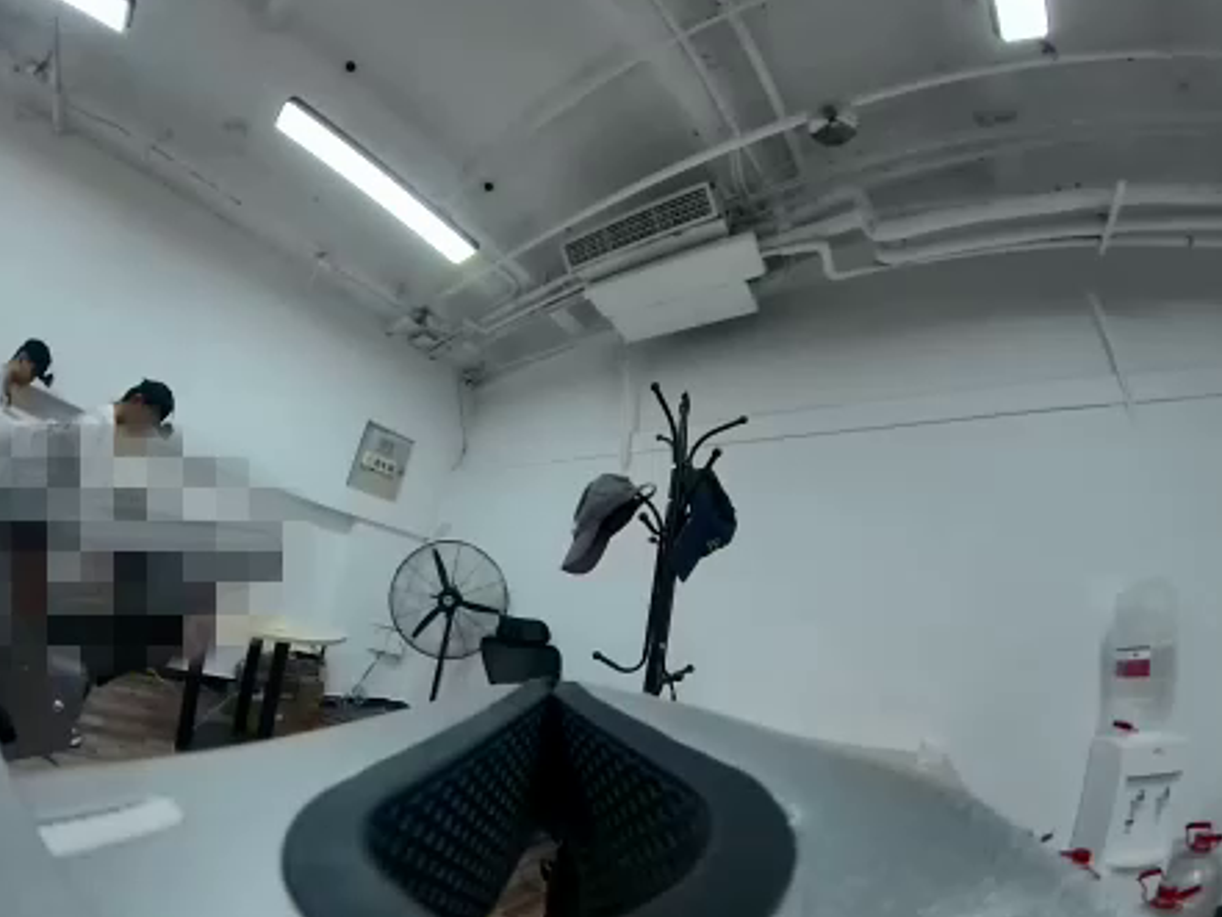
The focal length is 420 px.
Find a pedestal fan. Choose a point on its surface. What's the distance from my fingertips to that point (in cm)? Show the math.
Where the fingertips would meet: at (528, 676), depth: about 10.7 cm
Pedestal fan: at (450, 594), depth: about 255.2 cm
Ahead = object depth - fingertip depth = 255.2 - 10.7 = 244.5 cm
Right of the fingertips: about -65.2 cm
Down from the fingertips: about 67.3 cm
Straight-line distance = sqrt(ahead^2 + right^2 + down^2) = sqrt(244.5^2 + (-65.2)^2 + 67.3^2) = 261.8 cm
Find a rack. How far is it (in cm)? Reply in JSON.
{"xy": [666, 524], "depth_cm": 96.2}
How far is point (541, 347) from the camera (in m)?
3.282
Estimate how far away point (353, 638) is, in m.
2.906
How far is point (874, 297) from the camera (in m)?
1.799
